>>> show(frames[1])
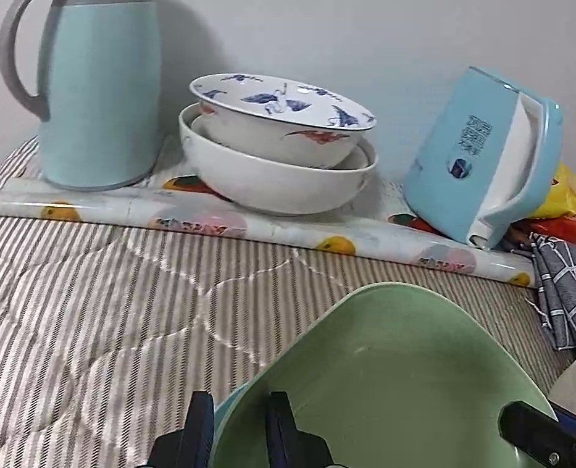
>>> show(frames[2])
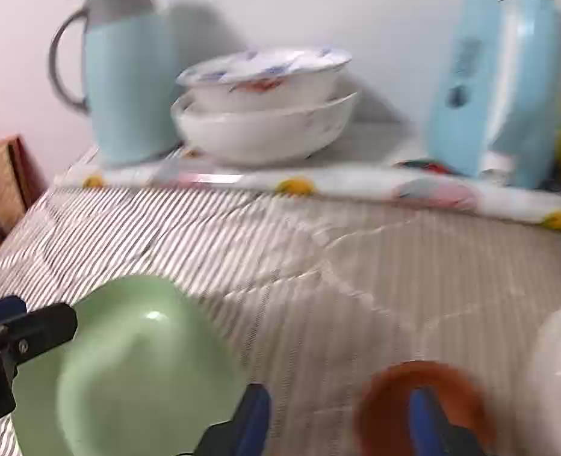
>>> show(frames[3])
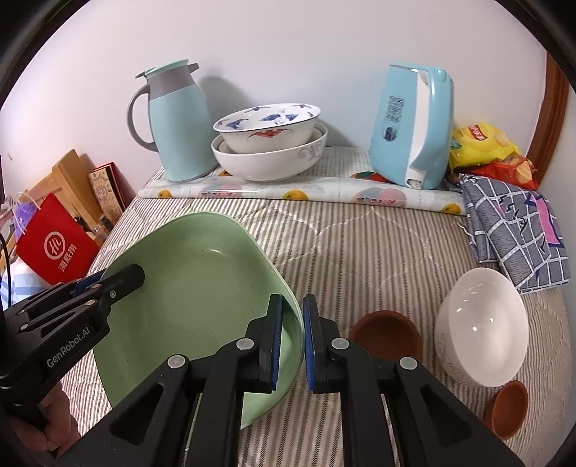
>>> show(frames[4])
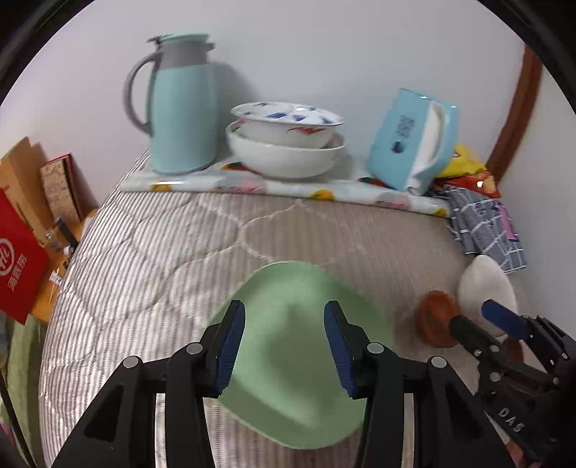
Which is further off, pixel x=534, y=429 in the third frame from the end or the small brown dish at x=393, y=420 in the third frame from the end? small brown dish at x=393, y=420 in the third frame from the end
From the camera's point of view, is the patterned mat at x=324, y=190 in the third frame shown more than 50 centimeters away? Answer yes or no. no
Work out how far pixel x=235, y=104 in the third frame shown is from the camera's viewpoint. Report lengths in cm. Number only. 39
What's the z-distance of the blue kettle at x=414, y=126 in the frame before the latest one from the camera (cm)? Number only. 25
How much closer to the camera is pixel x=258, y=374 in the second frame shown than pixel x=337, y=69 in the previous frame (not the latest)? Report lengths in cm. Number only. 10
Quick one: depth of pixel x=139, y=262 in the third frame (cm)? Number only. 14
